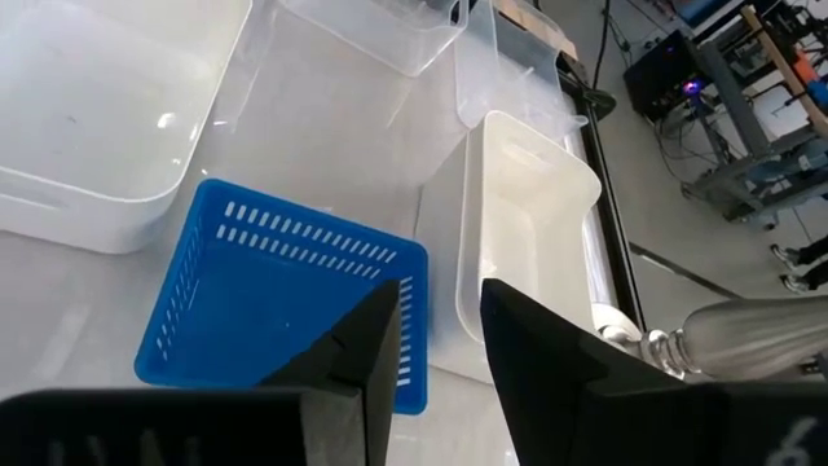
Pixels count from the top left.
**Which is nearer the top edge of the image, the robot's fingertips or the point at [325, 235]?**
The point at [325, 235].

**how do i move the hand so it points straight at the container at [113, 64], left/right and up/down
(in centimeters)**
22.1 centimetres to the left; 6.2 centimetres up.

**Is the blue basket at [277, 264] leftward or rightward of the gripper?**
Left.

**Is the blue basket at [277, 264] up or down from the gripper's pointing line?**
Down.

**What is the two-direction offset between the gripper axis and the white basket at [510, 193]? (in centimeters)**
8.9 centimetres to the right; 5.9 centimetres down.

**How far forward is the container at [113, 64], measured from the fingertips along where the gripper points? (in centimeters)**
22.0 centimetres.

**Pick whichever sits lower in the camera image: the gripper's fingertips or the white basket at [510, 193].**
The gripper's fingertips.

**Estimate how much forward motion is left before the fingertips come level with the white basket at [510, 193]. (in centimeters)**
31.7 centimetres.

